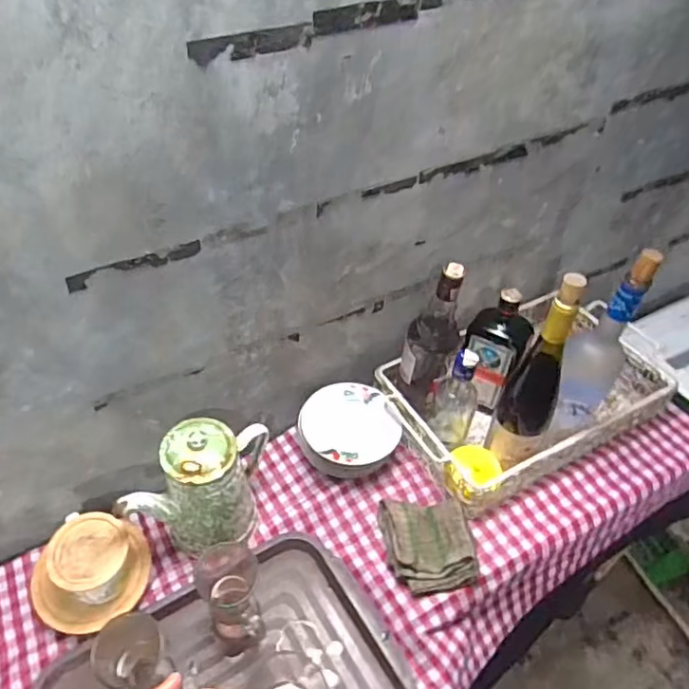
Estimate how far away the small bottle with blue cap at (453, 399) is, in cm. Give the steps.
Endpoints: (472, 351), (440, 441)
Real size ≈ 13.8 cm
Apparent size = √((472 - 440)² + (441 - 351)²) = 96 px
Focal length ≈ 560 px
Depth = focal length × real size / apparent size = 560 × 13.8 / 96 = 80.5 cm
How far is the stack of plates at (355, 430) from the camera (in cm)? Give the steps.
Endpoints: (295, 430), (402, 430)
Real size ≈ 16.8 cm
Apparent size = 402 - 295 = 107 px
Depth = focal length × real size / apparent size = 560 × 16.8 / 107 = 87.9 cm
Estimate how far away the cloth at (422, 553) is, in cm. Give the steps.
Endpoints: (385, 548), (476, 548)
Real size ≈ 12.6 cm
Apparent size = 476 - 385 = 91 px
Depth = focal length × real size / apparent size = 560 × 12.6 / 91 = 77.5 cm
